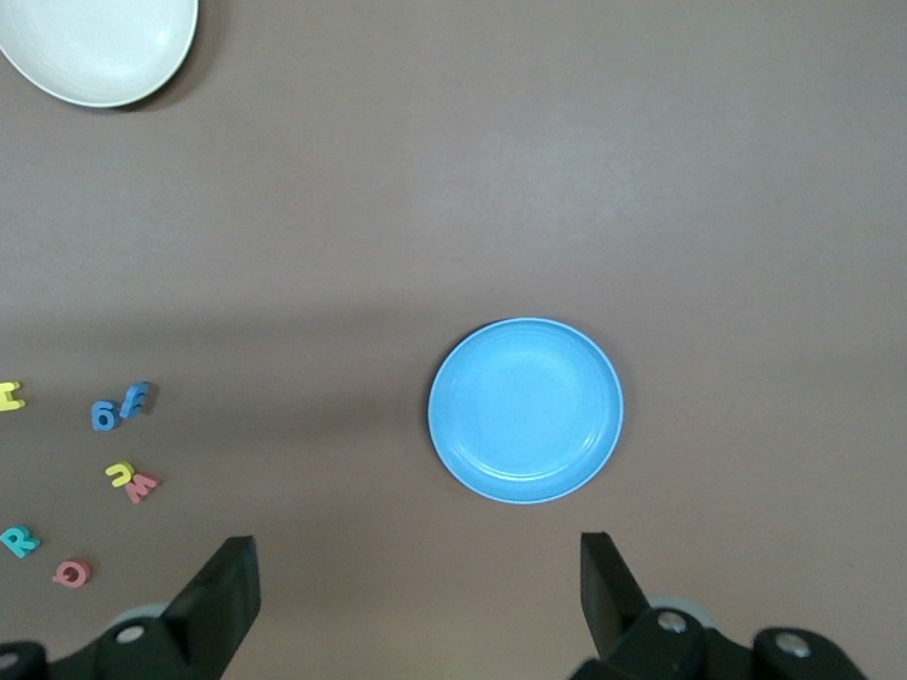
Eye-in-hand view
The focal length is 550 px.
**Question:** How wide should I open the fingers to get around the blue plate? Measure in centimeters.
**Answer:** Around 19.8 cm

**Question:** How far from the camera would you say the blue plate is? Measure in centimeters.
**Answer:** Around 57.4 cm

